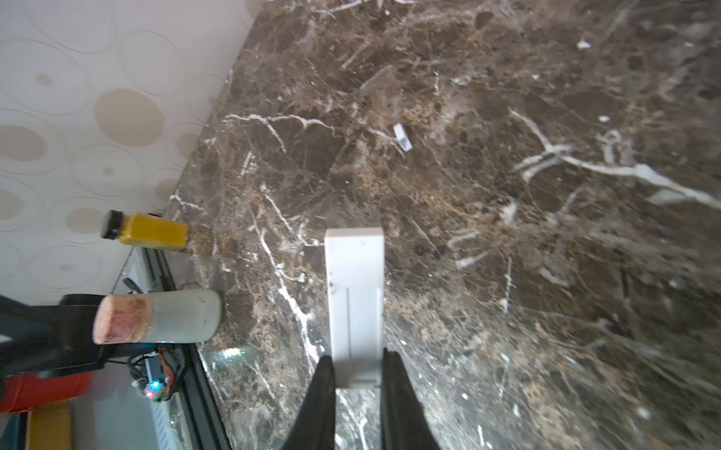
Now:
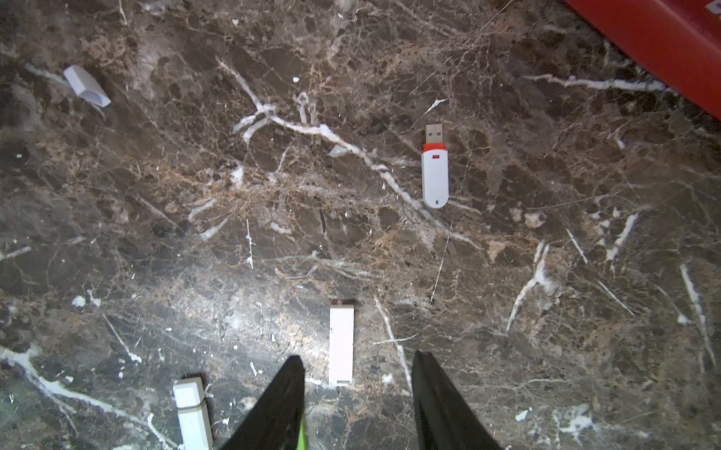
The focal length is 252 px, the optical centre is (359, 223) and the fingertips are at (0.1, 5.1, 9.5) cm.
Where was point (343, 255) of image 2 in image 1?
[659, 341]
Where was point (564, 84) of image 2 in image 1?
out of view
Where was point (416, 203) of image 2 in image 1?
out of view
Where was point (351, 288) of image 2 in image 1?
[674, 401]
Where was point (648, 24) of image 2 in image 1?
out of view
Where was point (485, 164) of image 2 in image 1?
out of view
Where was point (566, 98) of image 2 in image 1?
out of view
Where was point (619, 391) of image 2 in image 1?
out of view
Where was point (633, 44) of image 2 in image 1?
out of view
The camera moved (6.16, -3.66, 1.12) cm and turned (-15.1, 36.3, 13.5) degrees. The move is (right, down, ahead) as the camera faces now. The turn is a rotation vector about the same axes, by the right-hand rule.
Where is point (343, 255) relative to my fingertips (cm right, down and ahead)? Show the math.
Same point in image 1: (659, 341)
Lens distortion: small
With the camera's turn undone = (659, 341) rotated by (15.1, -36.3, -13.5) degrees = (421, 210)
Disparity in x = 421 - 343 = 78 px
Pixels from centre = 421 - 359 = 62 px
Depth = (focal length * move right - pixels from centre * move ahead) / disparity = (252 * 6.16 - 62 * 1.12) / 78 = (1552.32 - 69.44) / 78 = 1482.88 / 78 = 19.0 cm
Right of the camera: about -1.2 cm
Down from the camera: about 2.2 cm
From the fingertips = (right, down, depth) - fingertips = (-1.2, 2.2, 19.0) - (0.1, 5.1, 9.5) = (-1.3, -2.9, 9.5) cm
Between the fingers? no
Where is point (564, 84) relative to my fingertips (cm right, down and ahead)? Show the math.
Same point in image 1: out of view, so can't triangulate
Depth by eye: about 18.6 cm
Right of the camera: about 15.2 cm
Down from the camera: about -9.6 cm
From the fingertips = (right, down, depth) - fingertips = (15.2, -9.6, 18.6) - (0.1, 5.1, 9.5) = (15.1, -14.7, 9.1) cm
Between the fingers? no
